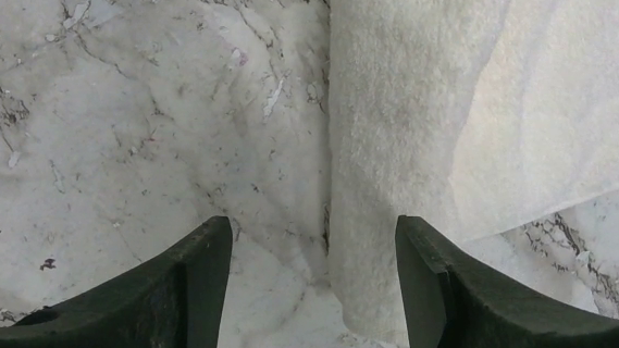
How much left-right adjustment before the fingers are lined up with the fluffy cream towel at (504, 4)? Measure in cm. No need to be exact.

The TCP must translate sideways to align with the fluffy cream towel at (504, 4), by 6 cm to the right.

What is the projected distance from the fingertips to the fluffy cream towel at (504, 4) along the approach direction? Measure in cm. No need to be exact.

Ignoring sideways offset, the fluffy cream towel at (504, 4) is ahead of the fingertips along the gripper's axis by 5 cm.

